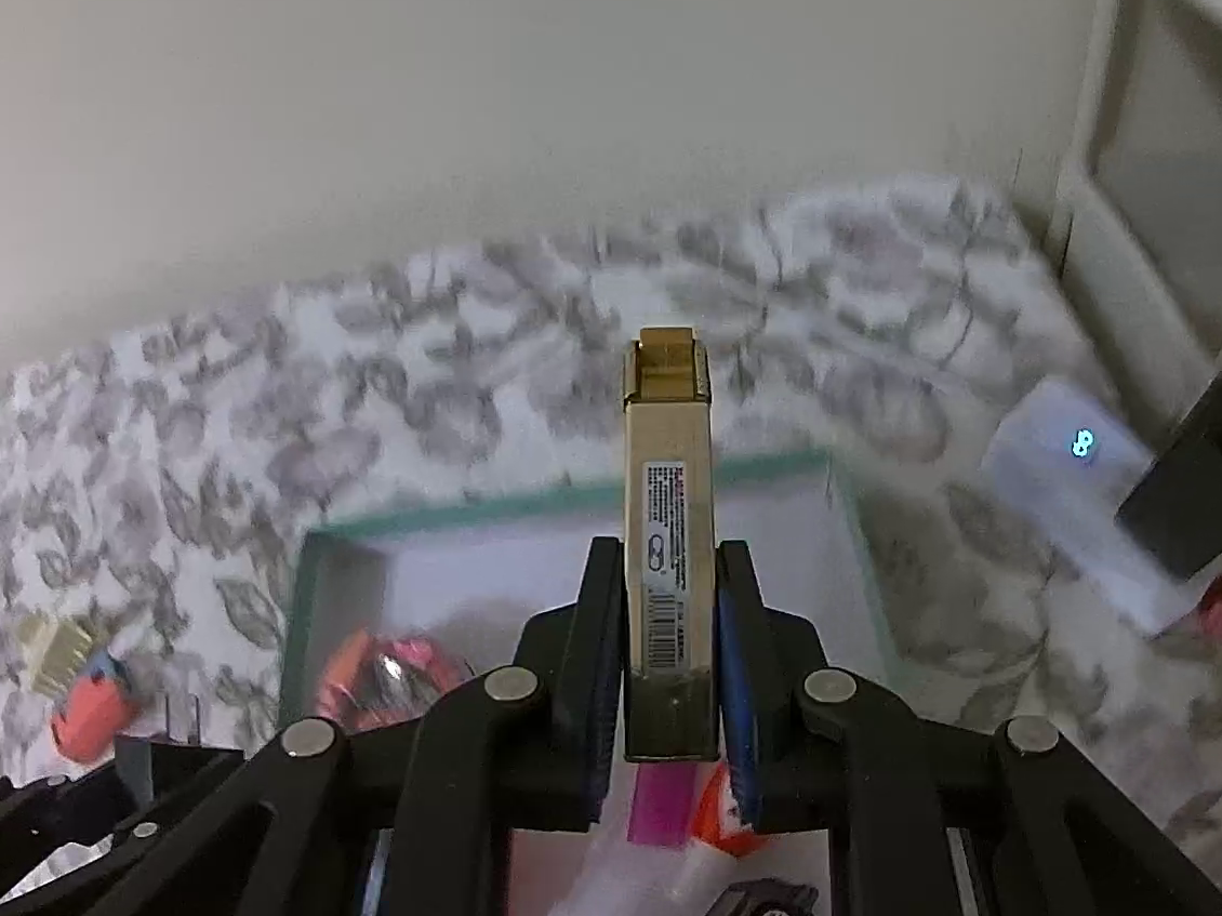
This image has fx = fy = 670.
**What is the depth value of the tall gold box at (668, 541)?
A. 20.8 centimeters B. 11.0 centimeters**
B

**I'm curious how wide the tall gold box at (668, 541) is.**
1.5 centimeters

